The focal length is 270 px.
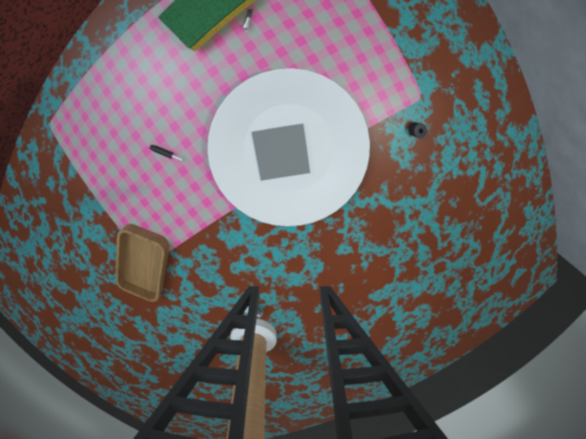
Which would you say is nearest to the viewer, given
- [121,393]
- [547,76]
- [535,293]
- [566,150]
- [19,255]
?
[547,76]

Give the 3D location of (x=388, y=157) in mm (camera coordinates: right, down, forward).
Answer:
(138, -90, 369)

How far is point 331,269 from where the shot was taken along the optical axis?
0.447m

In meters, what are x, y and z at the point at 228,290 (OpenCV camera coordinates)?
(-0.114, 0.126, 0.460)

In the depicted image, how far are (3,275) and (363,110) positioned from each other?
38.67 inches

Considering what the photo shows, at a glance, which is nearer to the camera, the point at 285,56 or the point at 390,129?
the point at 285,56

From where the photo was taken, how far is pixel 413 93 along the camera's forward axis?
0.328 metres

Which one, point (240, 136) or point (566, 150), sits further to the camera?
point (566, 150)

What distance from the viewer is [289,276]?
44.9 centimetres

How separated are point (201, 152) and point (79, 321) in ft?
1.851

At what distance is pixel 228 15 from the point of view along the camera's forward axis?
0.848 feet

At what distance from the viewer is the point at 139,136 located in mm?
340

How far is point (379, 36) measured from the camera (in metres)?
0.294

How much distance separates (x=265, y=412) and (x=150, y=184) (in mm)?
719

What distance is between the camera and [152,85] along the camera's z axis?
0.310 meters

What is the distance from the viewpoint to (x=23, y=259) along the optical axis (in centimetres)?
42.6

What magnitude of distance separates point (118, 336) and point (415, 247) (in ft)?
2.244
